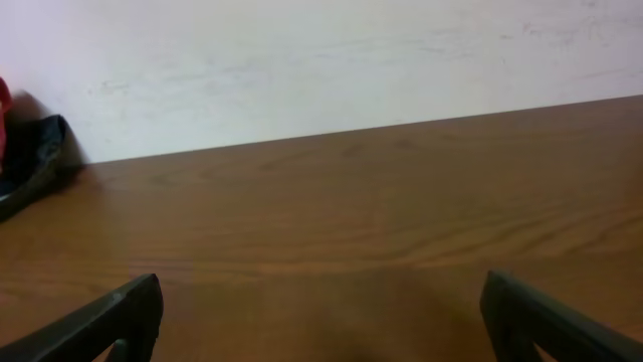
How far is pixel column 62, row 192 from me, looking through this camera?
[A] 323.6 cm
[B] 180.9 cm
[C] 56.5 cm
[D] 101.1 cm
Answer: C
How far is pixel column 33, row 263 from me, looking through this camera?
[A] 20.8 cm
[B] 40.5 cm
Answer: B
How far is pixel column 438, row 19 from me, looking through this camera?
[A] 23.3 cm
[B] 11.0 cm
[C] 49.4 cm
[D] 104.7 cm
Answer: C
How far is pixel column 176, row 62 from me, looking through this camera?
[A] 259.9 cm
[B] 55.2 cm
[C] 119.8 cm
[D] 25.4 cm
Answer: B
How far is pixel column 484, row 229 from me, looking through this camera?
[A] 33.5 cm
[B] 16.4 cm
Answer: A
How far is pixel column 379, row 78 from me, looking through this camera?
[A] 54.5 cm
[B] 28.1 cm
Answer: A
